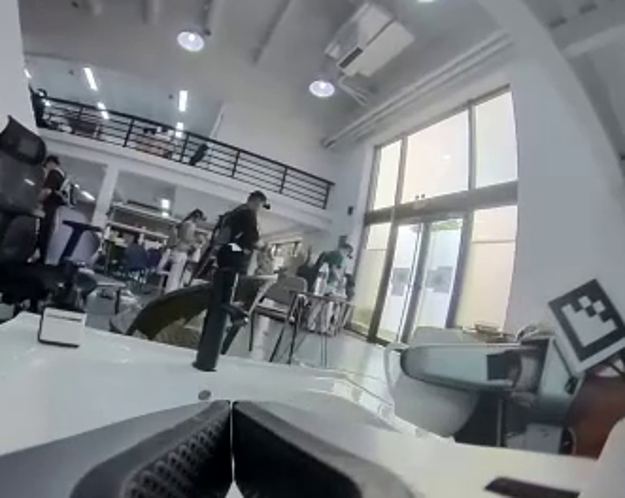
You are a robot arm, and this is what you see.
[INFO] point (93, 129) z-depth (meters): 4.92
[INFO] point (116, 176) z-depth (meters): 4.94
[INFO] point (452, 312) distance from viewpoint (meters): 4.27
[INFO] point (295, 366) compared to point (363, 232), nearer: point (295, 366)
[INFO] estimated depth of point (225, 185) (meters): 6.09
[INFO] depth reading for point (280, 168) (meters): 6.88
